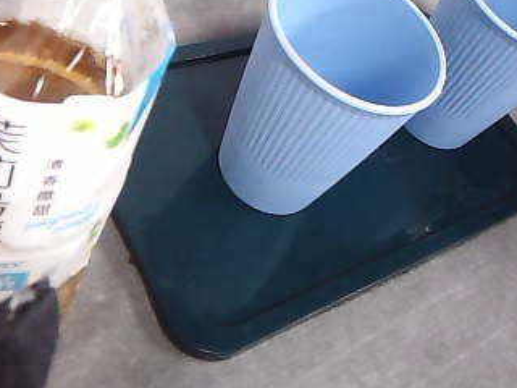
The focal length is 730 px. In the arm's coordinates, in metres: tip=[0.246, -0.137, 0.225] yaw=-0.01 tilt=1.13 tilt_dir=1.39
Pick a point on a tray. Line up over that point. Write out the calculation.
Tray: at (267, 282)
Going straight down, the gripper lands: below the image
Offset right in the image ≈ 0.046 m
Offset up in the image ≈ 0.117 m
Image right, in the arm's axes = (cos(yaw), sin(yaw)) = (cos(-0.01), sin(-0.01)) = (1.000, -0.010)
Image up, in the arm's axes = (-sin(yaw), cos(yaw)) = (0.010, 1.000)
Move = offset right × image right + offset up × image up = 0.046 × (1.000, -0.010) + 0.117 × (0.010, 1.000) = (0.047, 0.117) m
Target = tip + move = (0.246, -0.137) + (0.047, 0.117) = (0.293, -0.020) m
Distance to move = √(0.047² + 0.117²) = 0.126 m
Lined up before the move (within 0.02 m)? 0.126 ≥ 0.02, so no
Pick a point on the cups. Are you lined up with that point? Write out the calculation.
Cups: at (323, 88)
Going straight down, the gripper lands: below the image
Offset right in the image ≈ 0.035 m
Offset up in the image ≈ 0.139 m
Image right, in the arm's axes = (cos(yaw), sin(yaw)) = (cos(-0.01), sin(-0.01)) = (1.000, -0.010)
Image up, in the arm's axes = (-sin(yaw), cos(yaw)) = (0.010, 1.000)
Move = offset right × image right + offset up × image up = 0.035 × (1.000, -0.010) + 0.139 × (0.010, 1.000) = (0.036, 0.139) m
Target = tip + move = (0.246, -0.137) + (0.036, 0.139) = (0.282, 0.002) m
Distance to move = √(0.036² + 0.139²) = 0.144 m
Lined up (within 0.02 m)? 0.144 ≥ 0.02, so no
